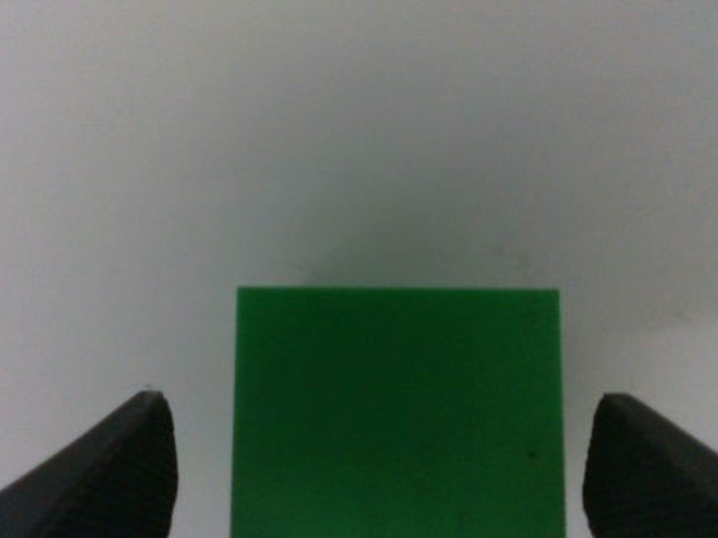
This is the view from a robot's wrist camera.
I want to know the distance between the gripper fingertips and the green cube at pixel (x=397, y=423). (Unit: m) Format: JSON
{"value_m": 0.015}
